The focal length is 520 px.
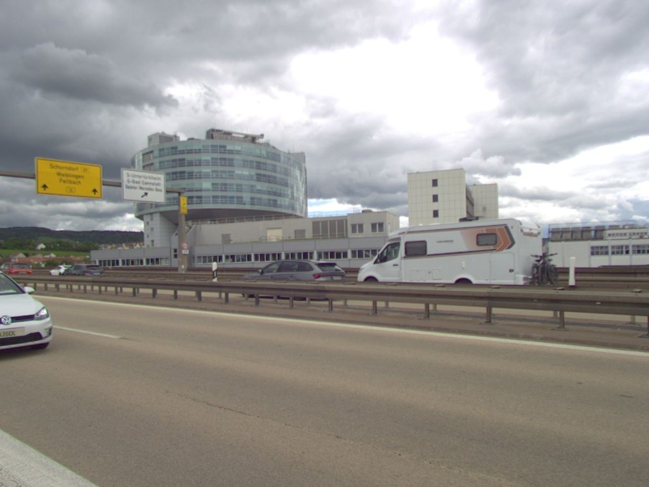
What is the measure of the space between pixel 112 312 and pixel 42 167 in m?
25.1

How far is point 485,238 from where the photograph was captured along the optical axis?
17.7 m

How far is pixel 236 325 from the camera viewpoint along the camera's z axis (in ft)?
35.7

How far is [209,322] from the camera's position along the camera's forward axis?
38.0ft

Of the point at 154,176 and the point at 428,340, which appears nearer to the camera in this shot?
the point at 428,340

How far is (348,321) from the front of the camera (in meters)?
11.2

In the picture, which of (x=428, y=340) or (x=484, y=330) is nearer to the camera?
(x=428, y=340)

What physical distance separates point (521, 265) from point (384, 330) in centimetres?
882

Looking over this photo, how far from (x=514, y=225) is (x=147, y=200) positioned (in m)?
30.8

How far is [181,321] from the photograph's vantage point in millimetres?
11765

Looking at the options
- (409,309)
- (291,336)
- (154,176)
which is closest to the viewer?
(291,336)

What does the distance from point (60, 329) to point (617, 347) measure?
34.6 feet

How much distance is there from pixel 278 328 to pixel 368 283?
3.80 meters

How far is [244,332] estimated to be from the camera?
9.95m

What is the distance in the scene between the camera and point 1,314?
907 centimetres

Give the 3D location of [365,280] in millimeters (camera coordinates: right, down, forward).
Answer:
(1092, 986, 14141)

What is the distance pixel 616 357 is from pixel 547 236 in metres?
10.00

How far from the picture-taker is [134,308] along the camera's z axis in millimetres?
15280

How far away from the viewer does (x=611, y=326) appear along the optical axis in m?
9.35

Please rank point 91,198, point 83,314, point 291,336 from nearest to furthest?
1. point 291,336
2. point 83,314
3. point 91,198

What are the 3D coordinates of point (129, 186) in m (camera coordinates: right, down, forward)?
(-14.88, -4.20, 39.40)

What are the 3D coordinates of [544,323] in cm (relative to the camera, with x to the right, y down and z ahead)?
(408, 146, 999)

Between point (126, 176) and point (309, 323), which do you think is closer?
point (309, 323)
